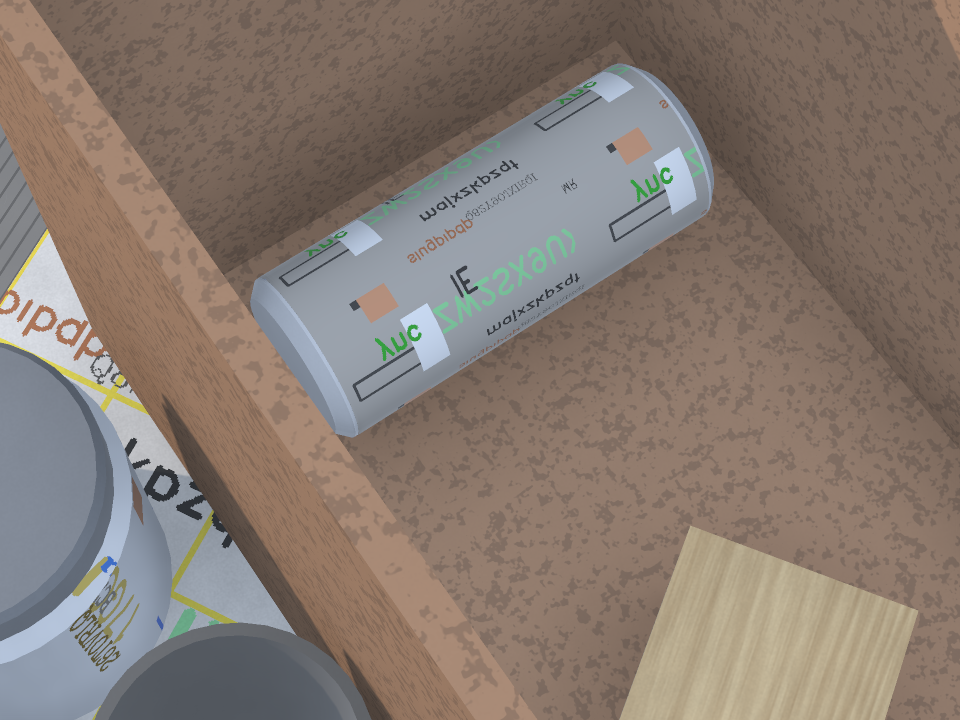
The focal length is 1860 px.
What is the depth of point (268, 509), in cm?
40.4
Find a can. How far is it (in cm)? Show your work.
Position in the image: (485, 246)
Endpoints: (441, 168), (537, 320)
Size in the image = √((537 − 441)² + (320 − 168)²) = 180 px
Real size ≈ 5.2 cm
Depth = focal length × real size / size in the image = 1860 × 5.2 / 180 = 53.7 cm
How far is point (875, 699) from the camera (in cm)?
46.1
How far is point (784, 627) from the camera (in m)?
0.468
